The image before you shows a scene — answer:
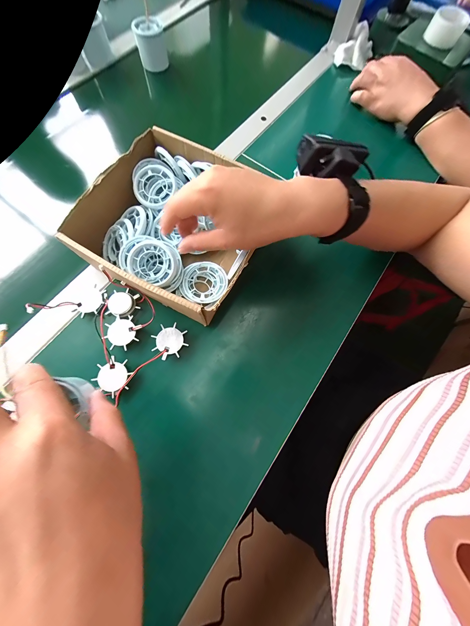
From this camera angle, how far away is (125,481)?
12.7cm

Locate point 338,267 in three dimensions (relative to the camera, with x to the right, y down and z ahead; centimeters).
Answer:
(16.3, -7.3, 35.1)

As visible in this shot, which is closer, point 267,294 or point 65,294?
point 65,294

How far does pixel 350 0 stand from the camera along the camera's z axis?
42.0cm

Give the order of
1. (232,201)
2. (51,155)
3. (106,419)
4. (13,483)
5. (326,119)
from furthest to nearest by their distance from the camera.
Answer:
(51,155) → (326,119) → (232,201) → (106,419) → (13,483)

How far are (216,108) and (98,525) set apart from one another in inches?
41.49

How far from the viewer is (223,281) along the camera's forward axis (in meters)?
0.293

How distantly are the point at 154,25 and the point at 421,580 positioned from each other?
77.7cm

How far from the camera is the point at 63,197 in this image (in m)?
0.913

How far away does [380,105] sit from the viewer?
0.404 meters

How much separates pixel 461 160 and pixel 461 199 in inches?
8.59

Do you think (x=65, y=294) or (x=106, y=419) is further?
(x=65, y=294)

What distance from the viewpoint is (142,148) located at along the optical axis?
297mm

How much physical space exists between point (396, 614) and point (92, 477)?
19.7cm

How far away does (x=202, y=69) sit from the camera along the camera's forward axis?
63.9 centimetres

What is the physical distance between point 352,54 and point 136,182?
1.771 feet

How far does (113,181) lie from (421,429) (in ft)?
1.389

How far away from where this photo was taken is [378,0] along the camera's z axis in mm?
437

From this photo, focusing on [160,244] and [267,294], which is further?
[267,294]

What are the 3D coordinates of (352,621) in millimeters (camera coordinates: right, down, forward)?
(80, 210, 151)

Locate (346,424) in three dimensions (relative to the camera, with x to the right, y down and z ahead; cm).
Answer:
(19.6, 19.6, 39.2)

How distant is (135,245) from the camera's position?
0.273 metres

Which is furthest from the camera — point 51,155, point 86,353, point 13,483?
point 51,155
